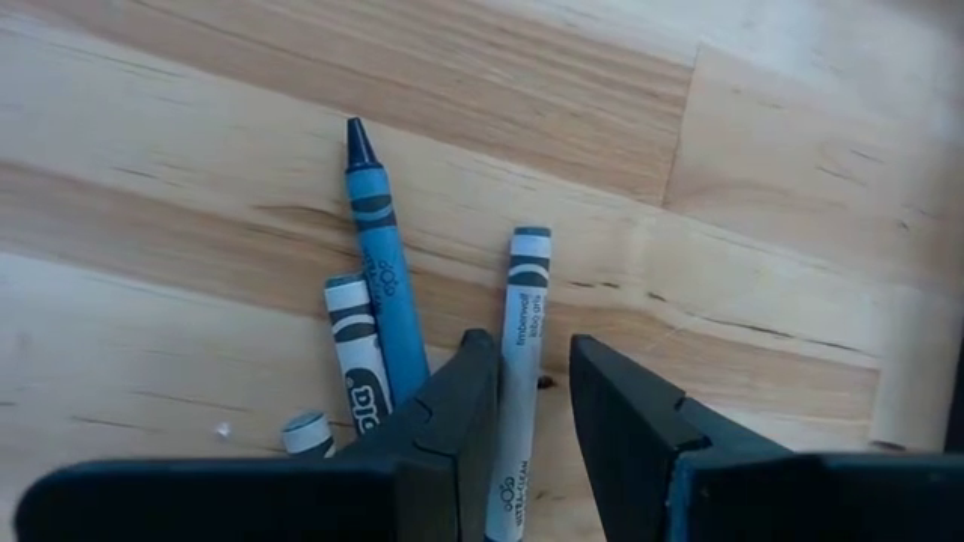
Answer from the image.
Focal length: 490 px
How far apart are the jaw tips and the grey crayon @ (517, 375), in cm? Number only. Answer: 0.7
